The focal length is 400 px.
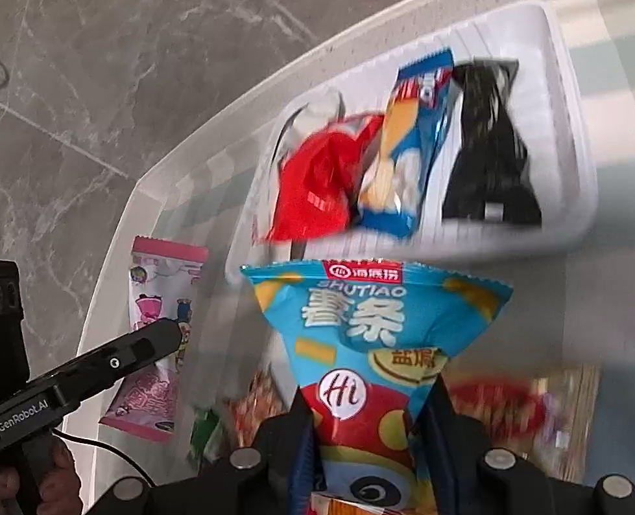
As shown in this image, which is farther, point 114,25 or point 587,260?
point 114,25

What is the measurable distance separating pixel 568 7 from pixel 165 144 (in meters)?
0.525

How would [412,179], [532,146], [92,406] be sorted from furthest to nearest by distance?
[92,406] > [412,179] > [532,146]

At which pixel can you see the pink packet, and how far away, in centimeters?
[149, 394], 19.3 centimeters

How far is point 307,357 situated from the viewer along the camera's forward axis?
10.1 cm

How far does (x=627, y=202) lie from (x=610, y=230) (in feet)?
0.061

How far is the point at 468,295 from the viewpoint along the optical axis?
0.102m

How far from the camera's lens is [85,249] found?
1.934ft

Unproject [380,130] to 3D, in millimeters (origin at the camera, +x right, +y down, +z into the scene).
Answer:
(43, -91, 270)

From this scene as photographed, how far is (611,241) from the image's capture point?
15.0cm

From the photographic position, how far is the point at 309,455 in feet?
0.280

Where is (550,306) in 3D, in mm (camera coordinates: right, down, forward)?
(108, 22, 162)

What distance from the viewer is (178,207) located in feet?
1.897

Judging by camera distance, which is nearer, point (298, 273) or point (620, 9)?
point (298, 273)

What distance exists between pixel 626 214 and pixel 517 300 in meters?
0.072

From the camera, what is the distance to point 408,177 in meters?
0.234

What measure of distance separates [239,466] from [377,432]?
34 millimetres

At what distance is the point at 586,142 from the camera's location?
14.8cm

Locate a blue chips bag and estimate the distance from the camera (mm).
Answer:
(375,333), 99 mm

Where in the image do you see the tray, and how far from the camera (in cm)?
(576, 113), 15.6 cm
